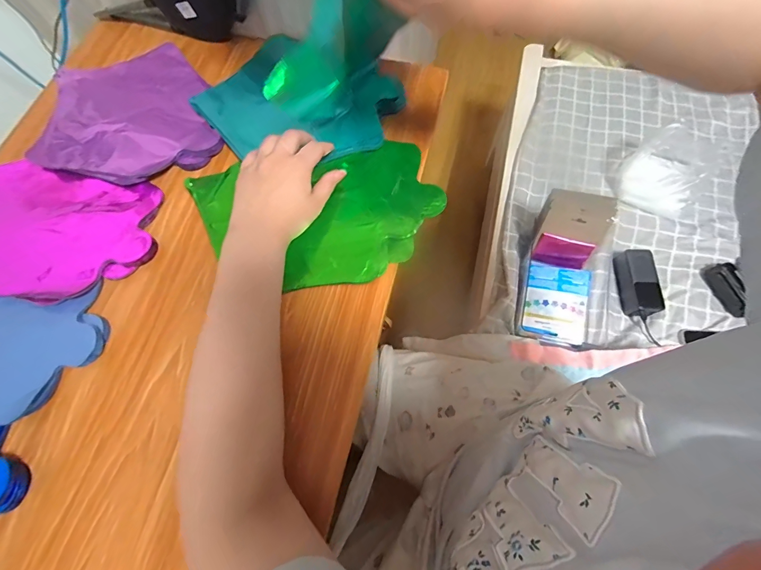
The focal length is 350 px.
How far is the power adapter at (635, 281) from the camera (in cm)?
71.8
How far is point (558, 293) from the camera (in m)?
0.654
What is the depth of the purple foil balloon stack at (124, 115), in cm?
46.9
